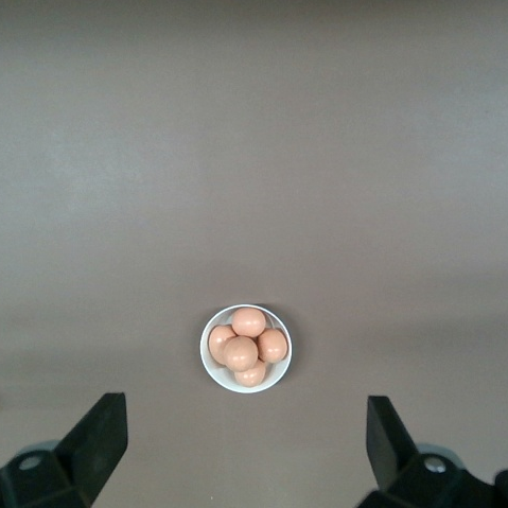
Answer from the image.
Input: Relative to the gripper, is the bowl at pixel (x=222, y=374) on the right?
[a] No
[b] Yes
Output: a
Input: Is the brown egg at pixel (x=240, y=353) to the left or right of the gripper in the image?
[a] left
[b] right
Output: a
